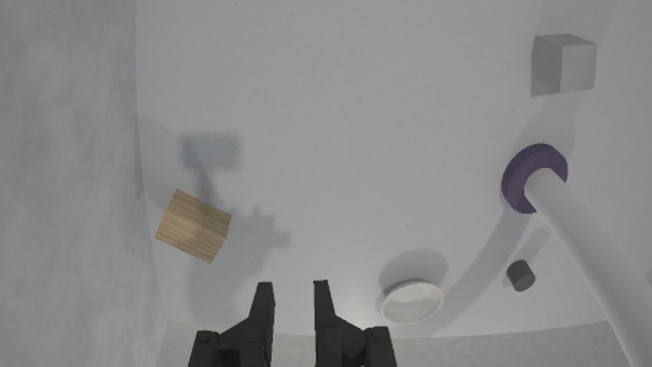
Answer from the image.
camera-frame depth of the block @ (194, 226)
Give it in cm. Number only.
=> 35.9
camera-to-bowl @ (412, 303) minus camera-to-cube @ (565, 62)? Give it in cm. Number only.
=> 22.2
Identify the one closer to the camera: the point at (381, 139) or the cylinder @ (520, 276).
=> point at (381, 139)
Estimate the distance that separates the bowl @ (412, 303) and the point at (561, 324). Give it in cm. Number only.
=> 38.7
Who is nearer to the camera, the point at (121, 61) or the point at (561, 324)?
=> point at (121, 61)
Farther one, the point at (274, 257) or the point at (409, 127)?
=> point at (274, 257)
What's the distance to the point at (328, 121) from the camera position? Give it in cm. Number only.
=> 35.2
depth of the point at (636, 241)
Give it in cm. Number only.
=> 49.4
